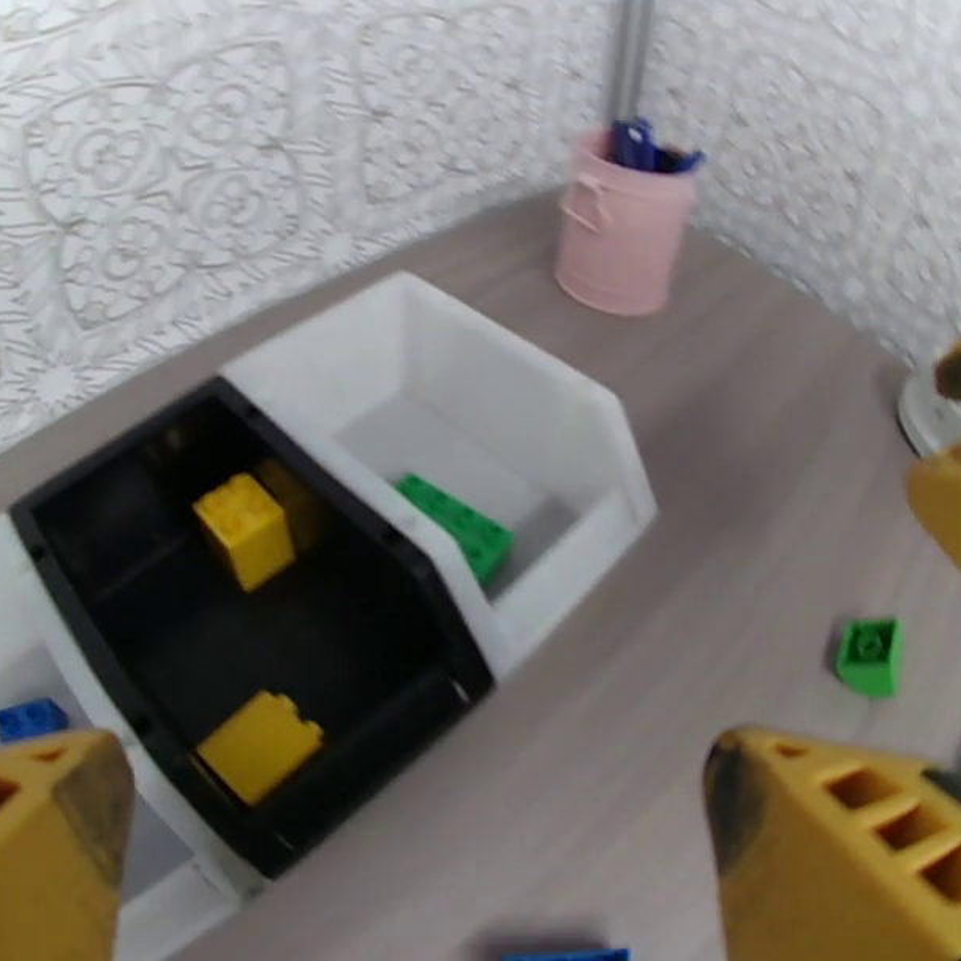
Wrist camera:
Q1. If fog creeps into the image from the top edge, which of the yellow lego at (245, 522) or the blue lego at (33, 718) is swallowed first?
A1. the yellow lego

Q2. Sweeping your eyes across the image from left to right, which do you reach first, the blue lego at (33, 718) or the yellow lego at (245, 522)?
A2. the blue lego

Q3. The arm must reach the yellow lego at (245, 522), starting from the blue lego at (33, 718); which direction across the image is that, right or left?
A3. right

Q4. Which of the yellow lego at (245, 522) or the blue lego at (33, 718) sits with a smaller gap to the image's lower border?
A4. the blue lego

